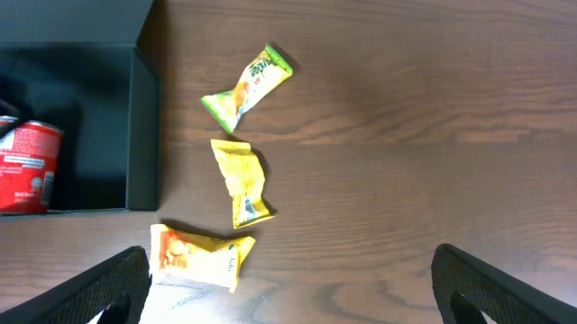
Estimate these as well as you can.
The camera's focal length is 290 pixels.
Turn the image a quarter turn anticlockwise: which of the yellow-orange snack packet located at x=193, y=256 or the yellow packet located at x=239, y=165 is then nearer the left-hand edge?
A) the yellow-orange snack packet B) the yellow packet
B
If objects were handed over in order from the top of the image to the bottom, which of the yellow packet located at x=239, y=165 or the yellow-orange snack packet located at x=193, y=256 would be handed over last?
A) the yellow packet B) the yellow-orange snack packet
B
